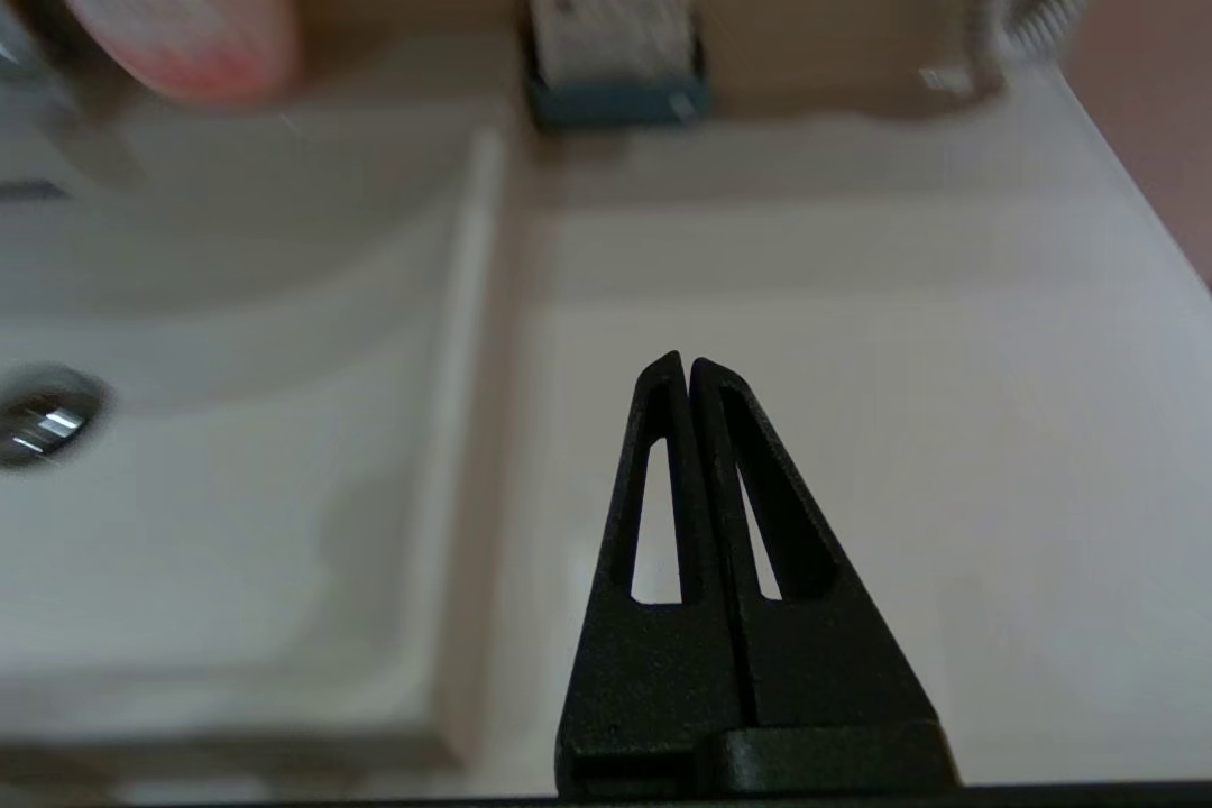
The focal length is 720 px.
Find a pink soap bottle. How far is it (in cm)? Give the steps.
Position in the image: (207, 48)
Opposite edges: (107, 52), (300, 52)
Apparent size = 300 − 107 = 193 px
Real size ≈ 10.8 cm
Distance from the camera = focal length × real size / apparent size = 720 × 10.8 / 193 = 40.3 cm
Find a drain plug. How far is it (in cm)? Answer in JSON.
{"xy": [42, 405], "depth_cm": 43.8}
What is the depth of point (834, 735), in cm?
6.4
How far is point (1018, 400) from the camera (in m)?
0.356
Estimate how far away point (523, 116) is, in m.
0.452
